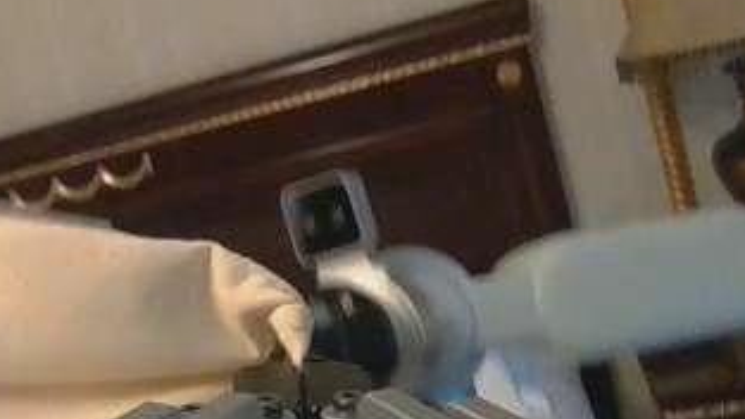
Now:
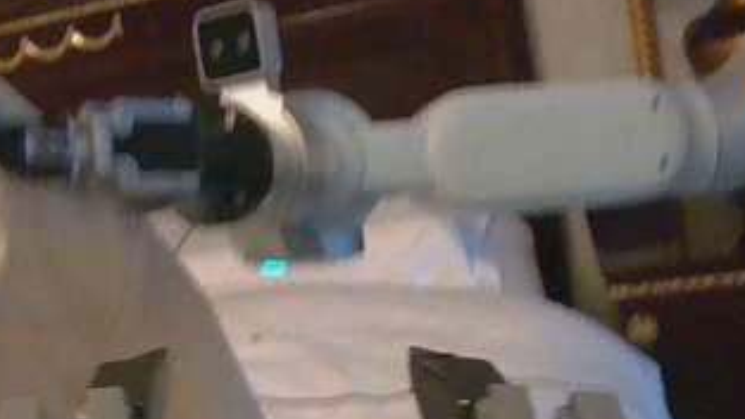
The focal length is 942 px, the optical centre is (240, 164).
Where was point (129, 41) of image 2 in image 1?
[159, 177]
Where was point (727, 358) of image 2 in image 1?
out of view
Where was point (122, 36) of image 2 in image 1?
[152, 173]
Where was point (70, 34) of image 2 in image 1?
[100, 173]
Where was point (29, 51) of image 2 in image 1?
[61, 191]
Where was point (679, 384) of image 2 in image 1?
out of view
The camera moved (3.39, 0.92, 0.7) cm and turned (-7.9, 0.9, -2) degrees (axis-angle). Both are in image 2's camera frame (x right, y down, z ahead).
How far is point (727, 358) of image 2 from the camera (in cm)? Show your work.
In image 1: out of view, so can't triangulate
Estimated depth ≈ 132.9 cm
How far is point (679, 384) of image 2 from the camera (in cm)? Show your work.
In image 1: out of view, so can't triangulate
Estimated depth ≈ 136.2 cm
